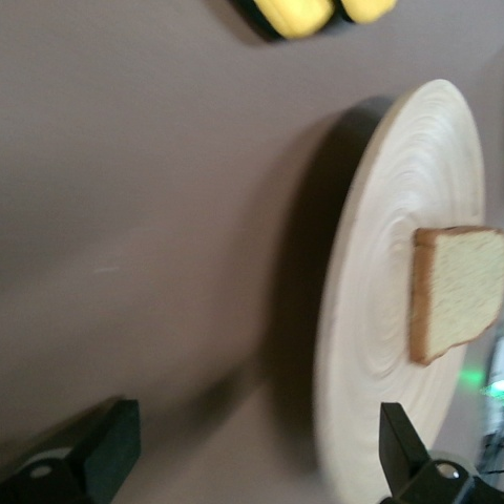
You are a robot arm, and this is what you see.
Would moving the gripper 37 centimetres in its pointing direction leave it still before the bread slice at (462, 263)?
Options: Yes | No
No
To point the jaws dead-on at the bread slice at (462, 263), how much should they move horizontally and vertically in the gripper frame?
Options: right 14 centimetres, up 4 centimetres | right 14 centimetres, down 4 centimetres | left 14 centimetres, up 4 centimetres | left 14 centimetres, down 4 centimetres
right 14 centimetres, up 4 centimetres
